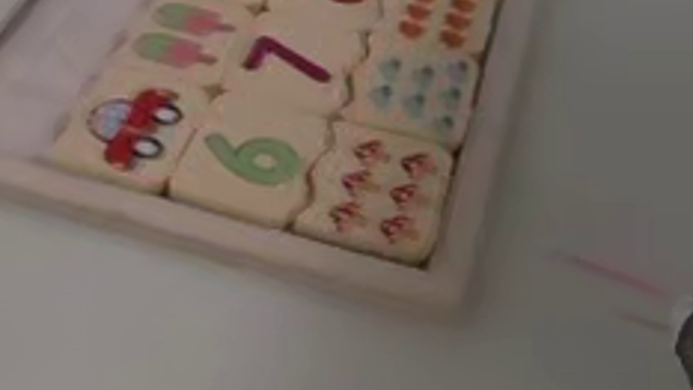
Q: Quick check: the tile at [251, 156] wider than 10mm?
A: Yep
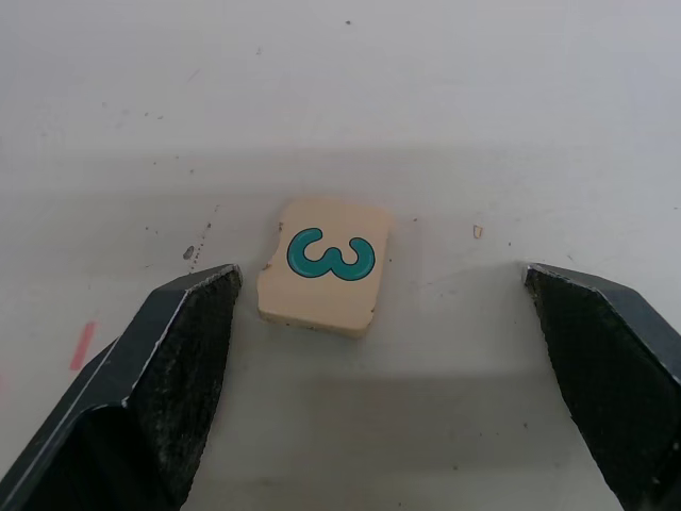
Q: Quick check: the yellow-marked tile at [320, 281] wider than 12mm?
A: Yep
